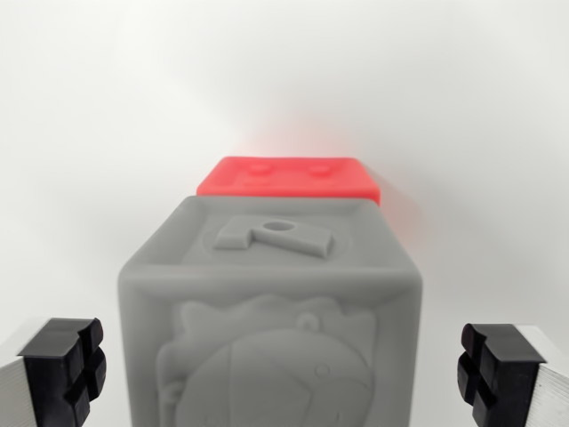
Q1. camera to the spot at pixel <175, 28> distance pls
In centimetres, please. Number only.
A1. 16.8

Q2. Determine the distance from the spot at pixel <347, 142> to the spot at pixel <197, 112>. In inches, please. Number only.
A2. 2.4

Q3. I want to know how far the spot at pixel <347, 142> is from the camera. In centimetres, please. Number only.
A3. 17.9

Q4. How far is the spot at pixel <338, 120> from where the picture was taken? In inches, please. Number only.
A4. 7.0

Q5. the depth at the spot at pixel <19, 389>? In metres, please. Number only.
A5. 0.087

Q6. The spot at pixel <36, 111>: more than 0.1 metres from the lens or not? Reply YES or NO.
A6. YES

